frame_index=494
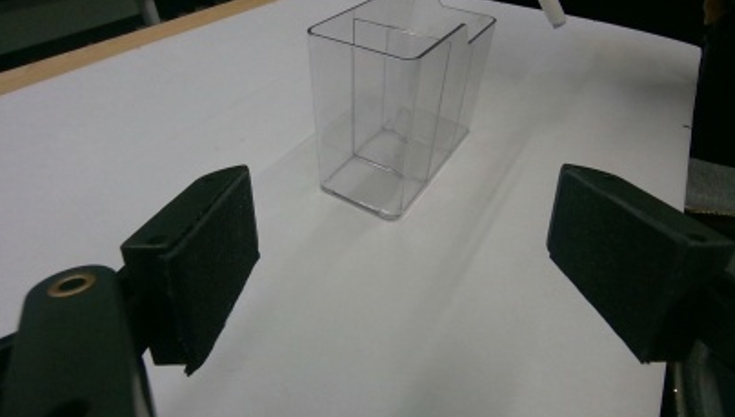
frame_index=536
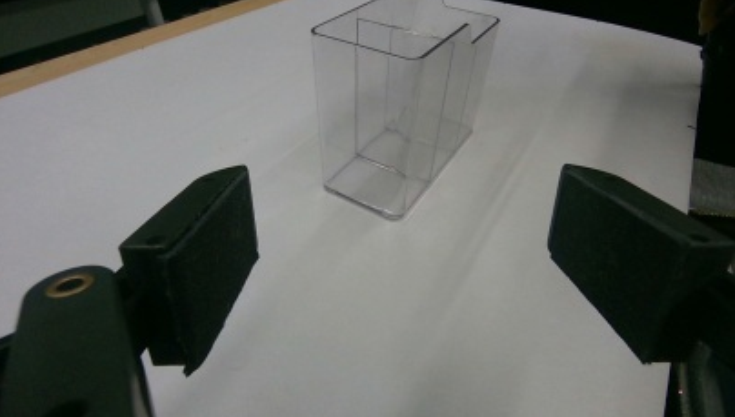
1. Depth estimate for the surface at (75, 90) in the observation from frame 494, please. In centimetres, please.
~35.5 cm
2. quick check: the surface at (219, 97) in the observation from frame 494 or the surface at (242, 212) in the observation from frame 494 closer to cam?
the surface at (242, 212) in the observation from frame 494
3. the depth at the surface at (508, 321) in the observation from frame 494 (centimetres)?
~19.6 cm
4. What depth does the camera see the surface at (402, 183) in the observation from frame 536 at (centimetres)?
~22.5 cm
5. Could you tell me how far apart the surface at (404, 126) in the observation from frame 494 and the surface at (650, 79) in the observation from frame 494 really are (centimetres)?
~34.9 cm
